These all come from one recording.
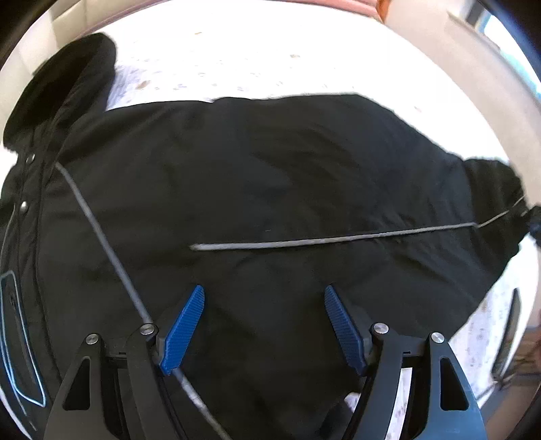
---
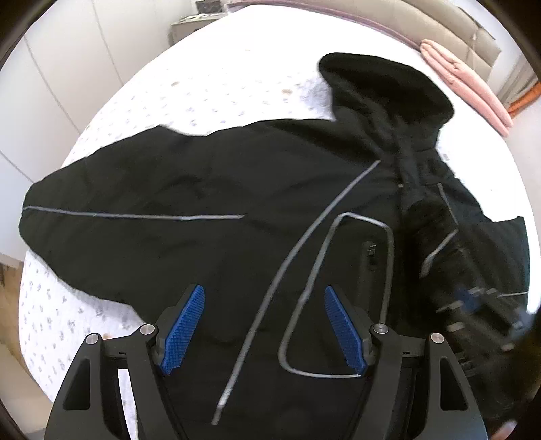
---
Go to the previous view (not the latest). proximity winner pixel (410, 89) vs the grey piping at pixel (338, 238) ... grey piping at pixel (338, 238)
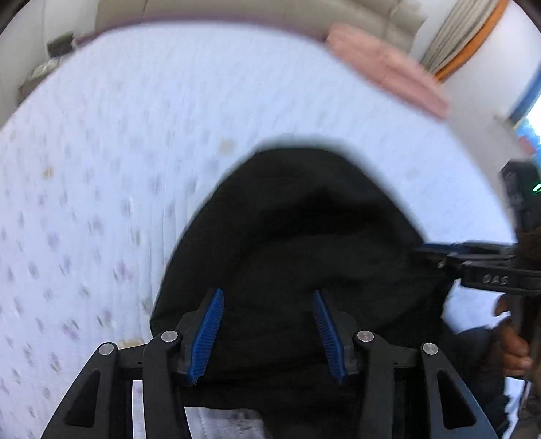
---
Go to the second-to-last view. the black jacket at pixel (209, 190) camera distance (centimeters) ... 23.4
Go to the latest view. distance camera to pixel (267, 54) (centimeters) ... 52.2
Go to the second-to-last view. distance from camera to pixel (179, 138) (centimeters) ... 25.9
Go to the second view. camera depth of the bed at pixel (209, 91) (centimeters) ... 31.9
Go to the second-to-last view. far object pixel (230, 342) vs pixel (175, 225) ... pixel (175, 225)
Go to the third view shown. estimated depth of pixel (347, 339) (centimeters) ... 7.0
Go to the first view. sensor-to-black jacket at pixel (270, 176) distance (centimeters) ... 14.2
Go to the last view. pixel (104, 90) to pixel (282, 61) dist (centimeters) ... 45.6
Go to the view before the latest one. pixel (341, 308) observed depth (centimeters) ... 8.8
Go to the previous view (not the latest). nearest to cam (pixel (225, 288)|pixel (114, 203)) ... pixel (225, 288)
